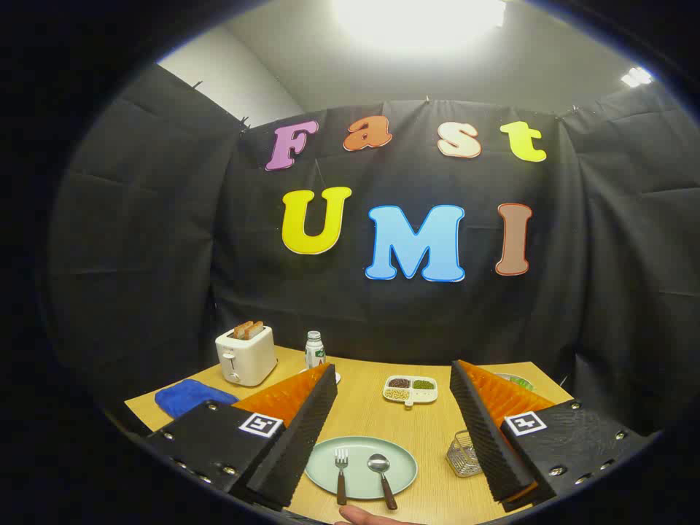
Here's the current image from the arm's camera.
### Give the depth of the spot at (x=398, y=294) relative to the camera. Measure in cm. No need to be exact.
84 centimetres

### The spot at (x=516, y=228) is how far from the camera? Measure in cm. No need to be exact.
71 centimetres

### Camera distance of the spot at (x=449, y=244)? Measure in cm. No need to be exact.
79 centimetres

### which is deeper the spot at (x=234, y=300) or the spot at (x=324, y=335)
the spot at (x=234, y=300)

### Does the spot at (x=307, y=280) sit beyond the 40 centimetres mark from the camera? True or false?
true

